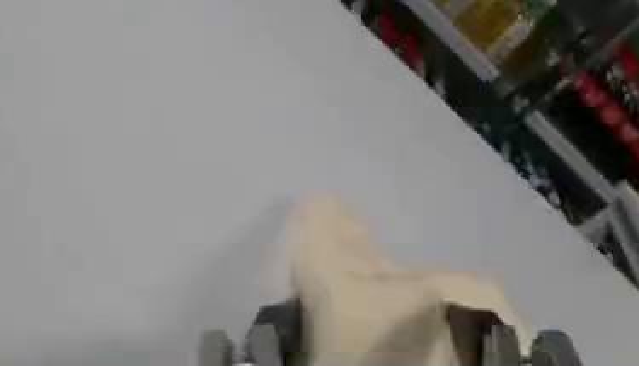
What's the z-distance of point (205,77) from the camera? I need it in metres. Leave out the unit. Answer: 0.291
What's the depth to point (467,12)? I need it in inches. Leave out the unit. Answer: 50.1
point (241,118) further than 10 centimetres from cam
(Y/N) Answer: Y
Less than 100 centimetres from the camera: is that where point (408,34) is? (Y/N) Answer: N
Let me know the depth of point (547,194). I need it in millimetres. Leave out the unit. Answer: 1495
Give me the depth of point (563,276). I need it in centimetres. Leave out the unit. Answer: 50.3
